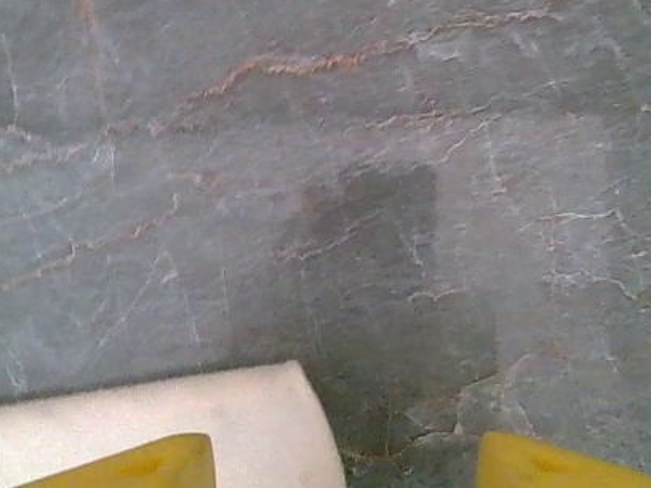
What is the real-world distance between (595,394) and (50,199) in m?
0.13

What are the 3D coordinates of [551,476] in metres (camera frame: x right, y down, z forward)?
(0.027, 0.028, 0.076)

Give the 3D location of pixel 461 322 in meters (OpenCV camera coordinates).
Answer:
(0.030, 0.017, 0.138)

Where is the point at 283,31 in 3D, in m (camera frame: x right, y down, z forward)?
(-0.009, -0.047, 0.137)

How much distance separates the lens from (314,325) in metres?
0.14

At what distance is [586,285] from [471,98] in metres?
0.05

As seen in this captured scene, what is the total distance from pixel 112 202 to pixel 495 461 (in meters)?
0.10

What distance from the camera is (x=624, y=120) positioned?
5.25 inches

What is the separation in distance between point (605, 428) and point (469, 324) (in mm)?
38

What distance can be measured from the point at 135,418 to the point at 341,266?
0.06m

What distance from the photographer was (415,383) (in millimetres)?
139

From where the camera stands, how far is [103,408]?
0.14 metres

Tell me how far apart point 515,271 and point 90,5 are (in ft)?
0.37

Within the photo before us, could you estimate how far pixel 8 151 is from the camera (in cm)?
14.2

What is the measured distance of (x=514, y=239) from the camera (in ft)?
0.45

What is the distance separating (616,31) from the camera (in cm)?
13.2

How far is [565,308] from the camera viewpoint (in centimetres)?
13.6

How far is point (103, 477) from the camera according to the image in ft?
0.25
